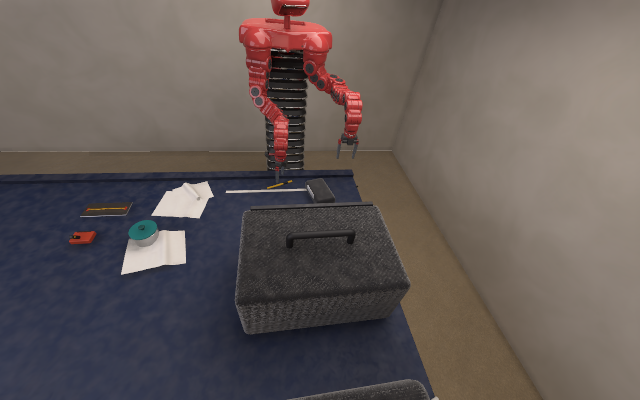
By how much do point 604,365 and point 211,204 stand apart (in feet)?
7.309

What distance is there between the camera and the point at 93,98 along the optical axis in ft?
8.181

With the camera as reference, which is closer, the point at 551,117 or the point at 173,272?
the point at 173,272

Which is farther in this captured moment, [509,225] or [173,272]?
[509,225]

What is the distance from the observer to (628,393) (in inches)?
46.60

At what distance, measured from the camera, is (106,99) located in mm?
2517

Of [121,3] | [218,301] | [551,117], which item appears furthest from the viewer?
[121,3]

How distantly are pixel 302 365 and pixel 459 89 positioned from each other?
2.374m

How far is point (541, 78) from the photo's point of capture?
1516 millimetres

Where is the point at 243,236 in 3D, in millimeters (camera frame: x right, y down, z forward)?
(-298, 142, 982)

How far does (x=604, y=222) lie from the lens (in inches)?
49.15

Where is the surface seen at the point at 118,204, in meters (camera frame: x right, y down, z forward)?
(-1.118, 0.025, 1.400)

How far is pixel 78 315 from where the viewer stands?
0.997 metres

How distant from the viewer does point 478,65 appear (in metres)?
1.974

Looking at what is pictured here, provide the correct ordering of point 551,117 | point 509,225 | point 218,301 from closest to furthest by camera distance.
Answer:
1. point 218,301
2. point 551,117
3. point 509,225

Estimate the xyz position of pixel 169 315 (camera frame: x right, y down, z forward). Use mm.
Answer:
(-614, 471, 1029)

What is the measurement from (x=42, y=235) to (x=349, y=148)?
2.886 m

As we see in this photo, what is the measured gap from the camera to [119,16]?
2093mm

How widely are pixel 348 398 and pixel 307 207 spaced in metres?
0.683

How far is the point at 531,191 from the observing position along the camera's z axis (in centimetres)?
160.0

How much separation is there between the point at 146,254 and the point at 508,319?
231.7cm

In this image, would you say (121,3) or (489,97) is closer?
(489,97)

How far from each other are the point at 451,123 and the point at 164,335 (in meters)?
2.543
